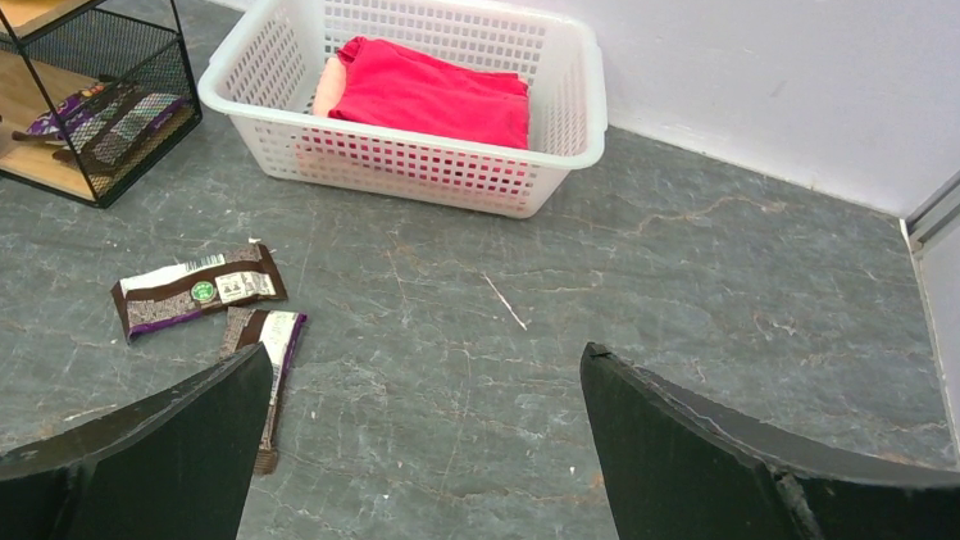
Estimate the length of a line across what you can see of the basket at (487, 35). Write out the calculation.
Physical size: about 34.8 cm
Edge pixels: (212, 60), (605, 126)
Size in pixels = sqrt((605 - 212)^2 + (126 - 60)^2) = 399 px
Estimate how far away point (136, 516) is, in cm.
8.1
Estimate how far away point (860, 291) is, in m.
0.529
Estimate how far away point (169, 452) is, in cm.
9.2
